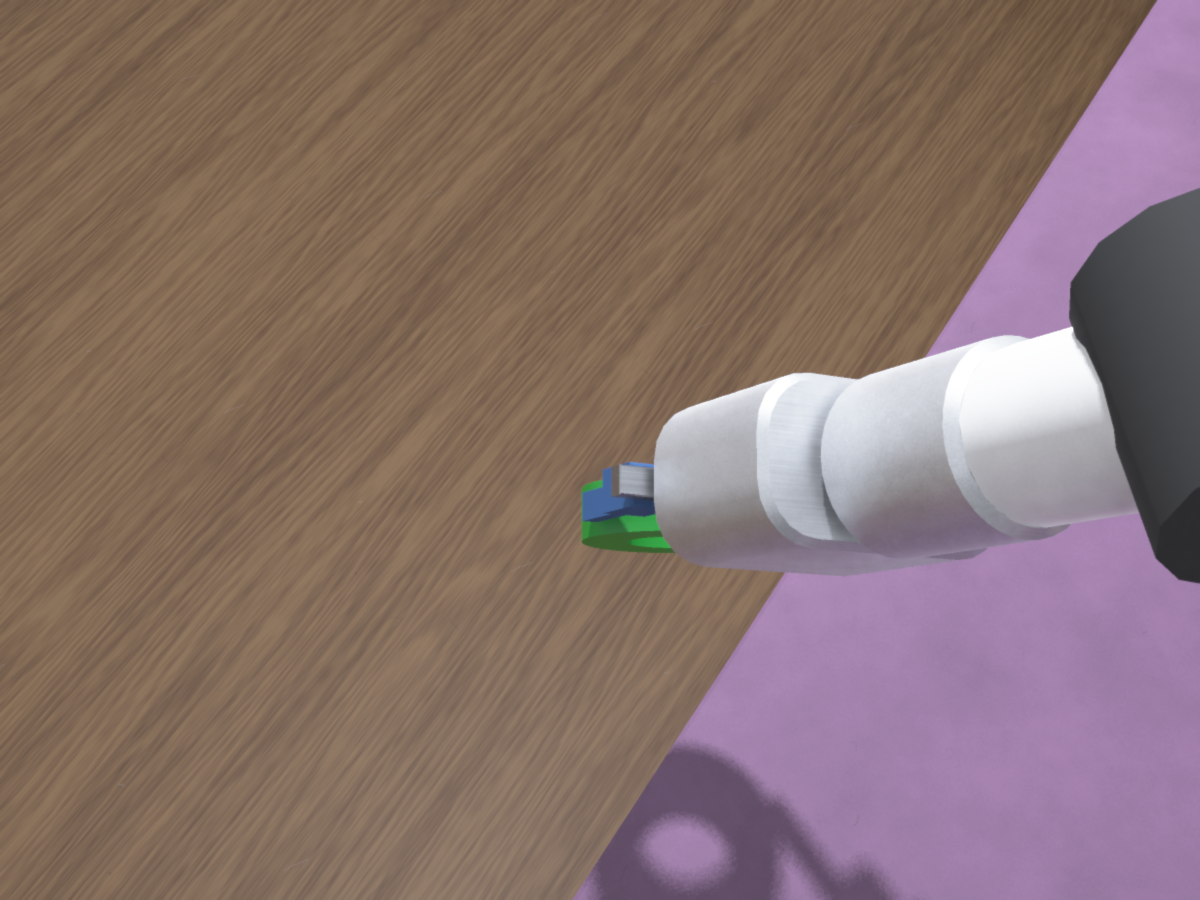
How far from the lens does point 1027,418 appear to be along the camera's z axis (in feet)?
1.355

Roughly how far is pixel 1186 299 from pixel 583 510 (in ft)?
0.834

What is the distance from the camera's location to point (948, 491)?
0.438 metres

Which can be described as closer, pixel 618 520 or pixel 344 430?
pixel 618 520

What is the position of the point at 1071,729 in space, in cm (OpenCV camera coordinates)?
(18.9, 11.2, 67.7)

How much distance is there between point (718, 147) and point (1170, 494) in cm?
169.6

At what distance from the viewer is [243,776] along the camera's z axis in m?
1.552

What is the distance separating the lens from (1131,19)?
2150 millimetres

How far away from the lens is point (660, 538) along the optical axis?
61.3 cm

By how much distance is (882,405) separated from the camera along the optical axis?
1.511 feet

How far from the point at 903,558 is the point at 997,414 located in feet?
0.251

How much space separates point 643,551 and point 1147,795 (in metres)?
0.225

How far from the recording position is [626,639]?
5.371ft

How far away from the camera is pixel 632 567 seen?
66.26 inches

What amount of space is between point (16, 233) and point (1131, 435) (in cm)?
175.6

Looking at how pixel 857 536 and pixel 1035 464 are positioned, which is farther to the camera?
pixel 857 536

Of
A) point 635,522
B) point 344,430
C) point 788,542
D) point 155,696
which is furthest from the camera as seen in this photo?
point 344,430

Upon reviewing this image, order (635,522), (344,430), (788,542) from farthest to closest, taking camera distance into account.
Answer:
(344,430) → (635,522) → (788,542)

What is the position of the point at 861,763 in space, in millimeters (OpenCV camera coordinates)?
(104, 124, 668)

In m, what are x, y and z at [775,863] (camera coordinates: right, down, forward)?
(0.067, 0.158, 0.644)

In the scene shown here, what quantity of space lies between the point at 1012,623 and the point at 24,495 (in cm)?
127.3

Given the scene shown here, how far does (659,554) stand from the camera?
1692mm
